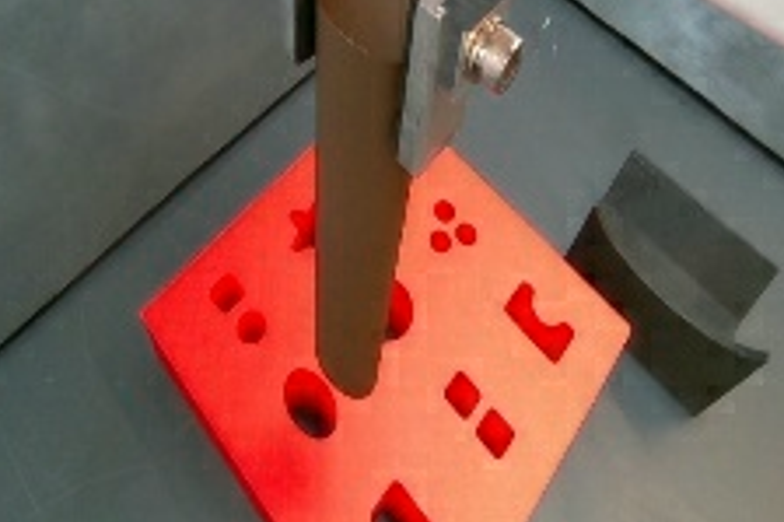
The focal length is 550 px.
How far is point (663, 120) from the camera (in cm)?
51.3
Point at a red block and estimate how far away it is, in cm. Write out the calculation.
Location: (400, 509)
Edges: (261, 509), (543, 242)
Apparent size = √((543 - 261)² + (509 - 242)²) = 388 px
True size ≈ 23.0 cm
Depth = focal length · true size / apparent size = 550 · 23.0 / 388 = 32.6 cm
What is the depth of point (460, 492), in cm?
30.8
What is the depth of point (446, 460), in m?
0.315
